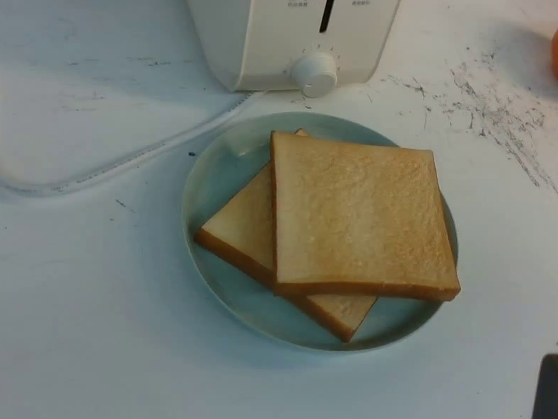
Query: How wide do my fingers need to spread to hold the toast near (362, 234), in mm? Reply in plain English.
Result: The real-world width of the toast near (362, 234) is close to 115 millimeters.
